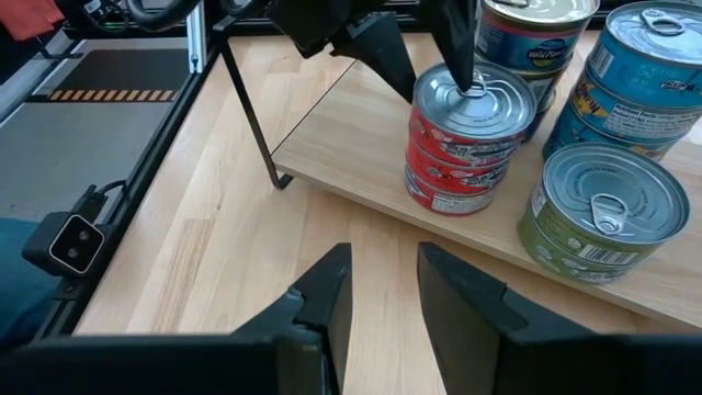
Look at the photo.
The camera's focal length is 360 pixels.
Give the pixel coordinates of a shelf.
351,148

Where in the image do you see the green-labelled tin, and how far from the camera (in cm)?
598,214, 22.6 cm

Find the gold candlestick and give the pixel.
gold candlestick not found

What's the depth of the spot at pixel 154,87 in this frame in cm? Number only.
172.0

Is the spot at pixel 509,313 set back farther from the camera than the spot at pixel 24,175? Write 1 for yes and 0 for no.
0

